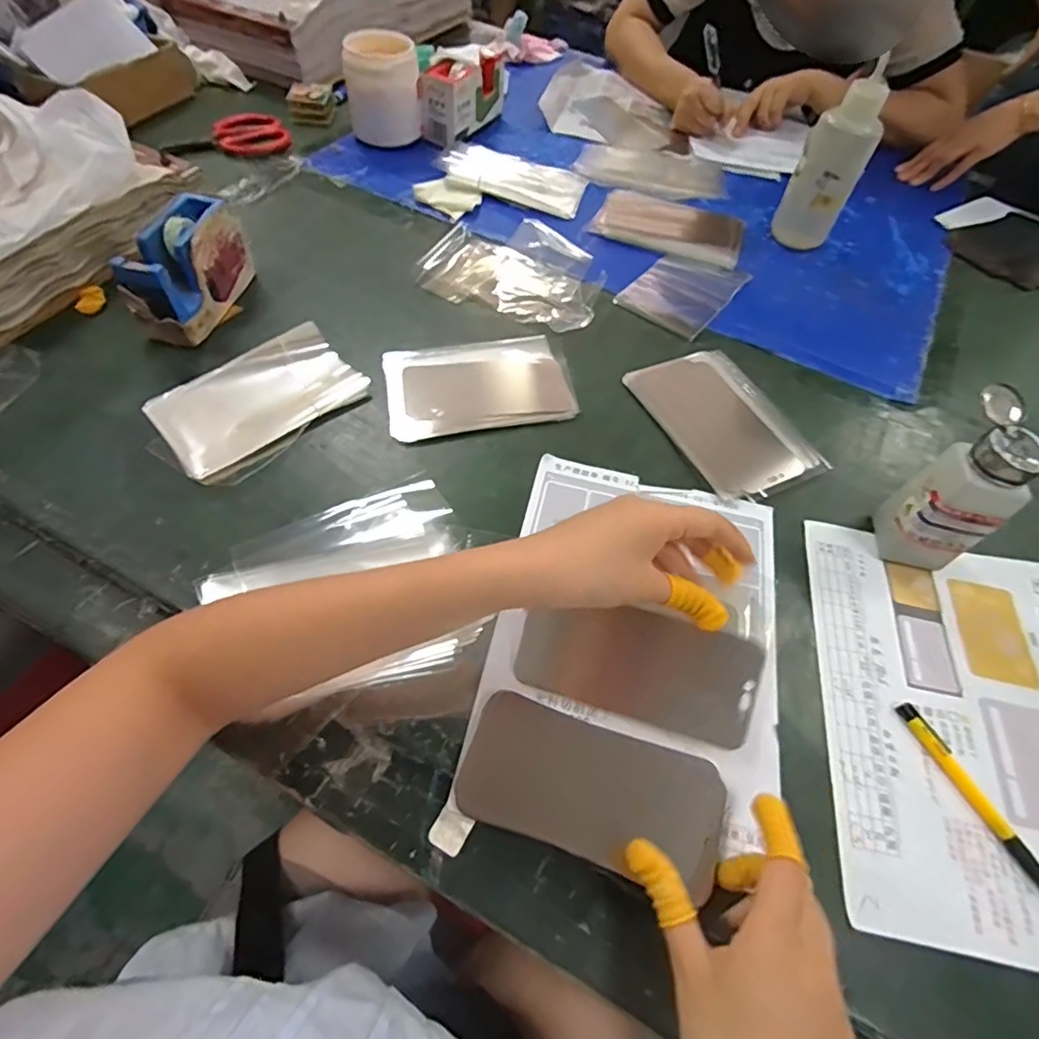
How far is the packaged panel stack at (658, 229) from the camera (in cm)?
71.9
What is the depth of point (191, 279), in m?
0.52
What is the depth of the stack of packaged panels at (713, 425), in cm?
54.5
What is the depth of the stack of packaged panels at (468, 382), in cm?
54.1
